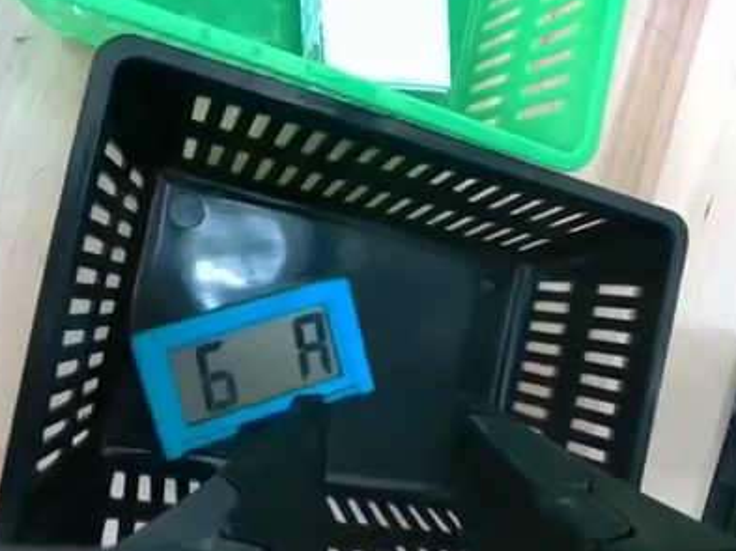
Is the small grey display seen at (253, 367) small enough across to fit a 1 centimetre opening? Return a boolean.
False

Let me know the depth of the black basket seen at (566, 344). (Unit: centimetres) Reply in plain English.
Relative to the camera, the black basket seen at (566, 344) sits at a depth of 18.9 centimetres.

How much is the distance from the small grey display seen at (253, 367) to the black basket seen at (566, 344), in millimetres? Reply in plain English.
The vector from the small grey display seen at (253, 367) to the black basket seen at (566, 344) has a length of 98 millimetres.

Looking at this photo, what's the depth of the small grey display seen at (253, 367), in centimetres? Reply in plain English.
From the lens, the small grey display seen at (253, 367) is about 17.0 centimetres away.

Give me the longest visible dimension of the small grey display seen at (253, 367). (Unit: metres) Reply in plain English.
From one end to the other, the small grey display seen at (253, 367) is roughly 0.045 metres.

